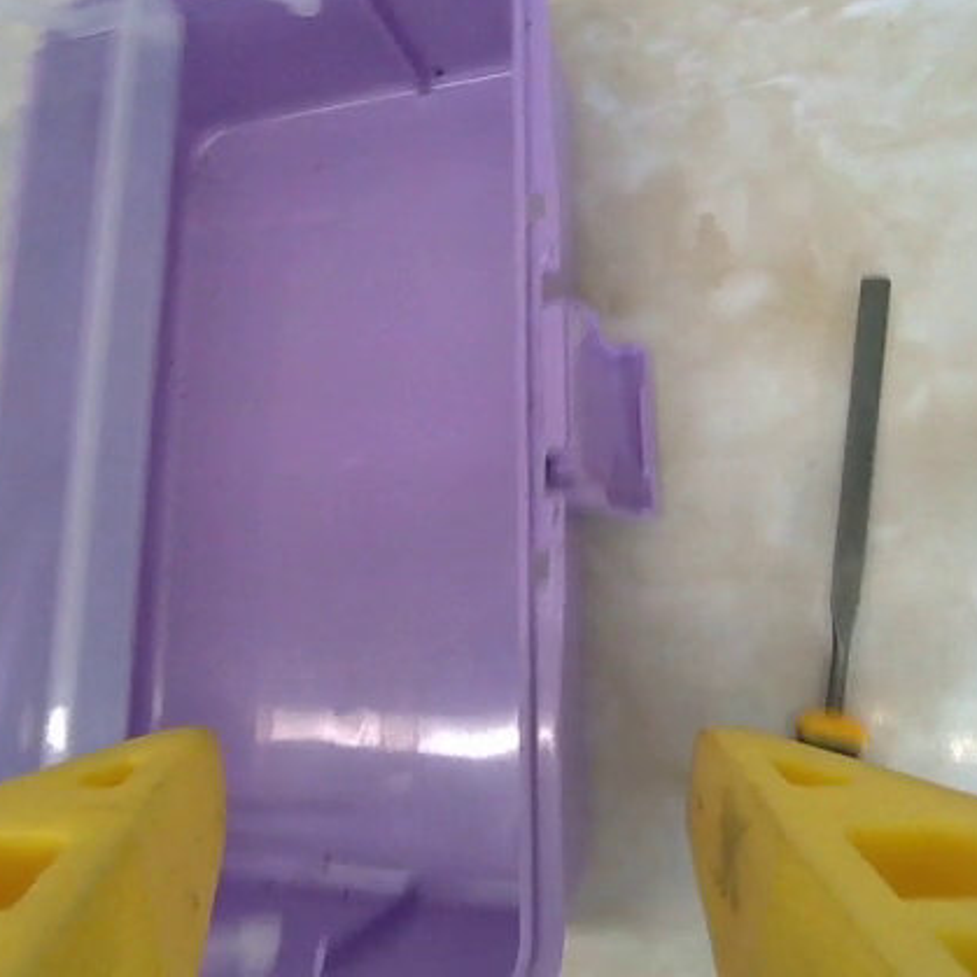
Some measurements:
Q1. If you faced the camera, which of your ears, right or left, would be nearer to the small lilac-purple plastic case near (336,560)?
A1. right

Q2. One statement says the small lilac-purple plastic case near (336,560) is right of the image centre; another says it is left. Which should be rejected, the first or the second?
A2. the first

